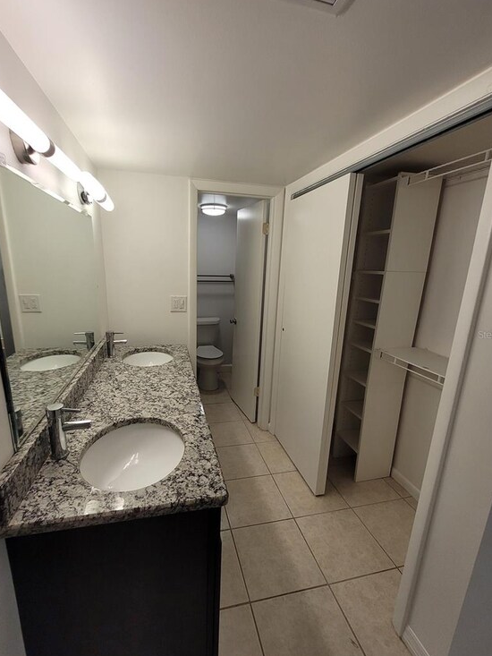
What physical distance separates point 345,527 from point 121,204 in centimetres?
255

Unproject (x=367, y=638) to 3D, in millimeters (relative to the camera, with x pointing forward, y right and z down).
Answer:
(1186, 499, 1285)

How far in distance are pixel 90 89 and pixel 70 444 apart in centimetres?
126

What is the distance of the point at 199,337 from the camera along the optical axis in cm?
374

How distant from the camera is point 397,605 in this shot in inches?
47.5

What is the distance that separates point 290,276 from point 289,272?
3cm

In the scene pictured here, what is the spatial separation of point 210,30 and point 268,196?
5.08 ft

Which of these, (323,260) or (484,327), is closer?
(484,327)

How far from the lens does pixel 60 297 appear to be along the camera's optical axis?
3.85 ft

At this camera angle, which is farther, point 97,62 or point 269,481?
point 269,481

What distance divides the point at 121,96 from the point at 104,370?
4.30 ft

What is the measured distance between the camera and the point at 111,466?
1.07 m

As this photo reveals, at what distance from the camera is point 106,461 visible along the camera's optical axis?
3.51 feet

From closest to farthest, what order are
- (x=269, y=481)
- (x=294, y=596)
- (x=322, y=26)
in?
(x=322, y=26) → (x=294, y=596) → (x=269, y=481)

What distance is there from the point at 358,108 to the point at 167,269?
5.06ft

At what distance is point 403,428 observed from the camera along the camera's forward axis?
2.05 m

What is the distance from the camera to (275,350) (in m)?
2.43

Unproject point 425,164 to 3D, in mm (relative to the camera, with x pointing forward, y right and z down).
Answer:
(1732, 1031, -941)

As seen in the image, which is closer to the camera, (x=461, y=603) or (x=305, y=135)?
(x=461, y=603)

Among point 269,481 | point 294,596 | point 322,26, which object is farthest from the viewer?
point 269,481

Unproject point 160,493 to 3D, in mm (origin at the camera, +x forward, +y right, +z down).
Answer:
(792, -240, 463)

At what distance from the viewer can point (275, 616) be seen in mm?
1238

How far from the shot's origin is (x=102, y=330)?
6.33 ft
